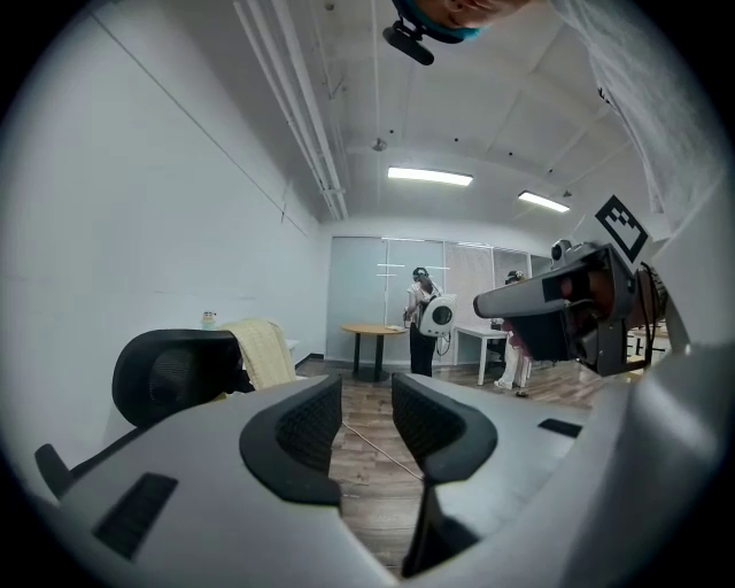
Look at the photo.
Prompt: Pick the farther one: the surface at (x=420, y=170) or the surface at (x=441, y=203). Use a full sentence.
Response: Of the surface at (x=420, y=170) and the surface at (x=441, y=203), the more distant from the viewpoint is the surface at (x=441, y=203).

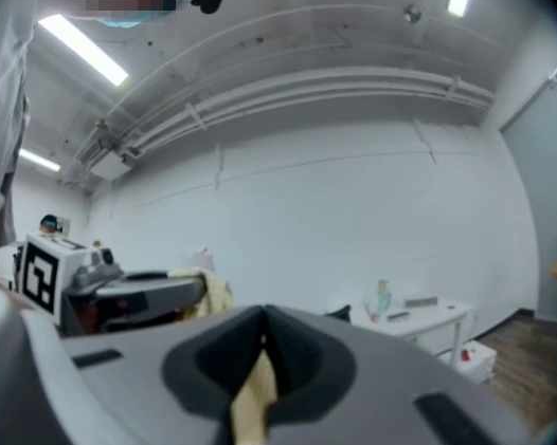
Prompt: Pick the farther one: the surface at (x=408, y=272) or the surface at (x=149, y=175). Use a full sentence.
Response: Of the surface at (x=408, y=272) and the surface at (x=149, y=175), the more distant from the viewpoint is the surface at (x=149, y=175).

